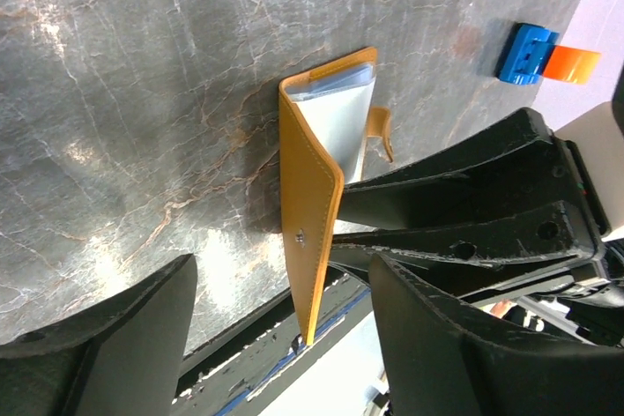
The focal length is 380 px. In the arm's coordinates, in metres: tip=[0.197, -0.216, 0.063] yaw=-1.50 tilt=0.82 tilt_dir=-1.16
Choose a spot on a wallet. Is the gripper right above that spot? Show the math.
Wallet: at (329, 118)
Spot straight below the gripper: (196, 201)
Offset right in the picture ≈ 0.075 m
Offset up in the picture ≈ 0.025 m
Picture right, in the arm's axes = (cos(yaw), sin(yaw)) = (cos(-1.50), sin(-1.50)) = (0.071, -0.997)
Picture up, in the arm's axes = (-sin(yaw), cos(yaw)) = (0.997, 0.071)
Move = offset right × picture right + offset up × picture up = 0.075 × (0.071, -0.997) + 0.025 × (0.997, 0.071) = (0.030, -0.073) m
Goal = tip + move = (0.197, -0.216) + (0.030, -0.073) = (0.227, -0.289) m
Distance to move = √(0.030² + (-0.073)²) = 0.079 m
Lined up (within 0.02 m)? 0.079 ≥ 0.02, so no
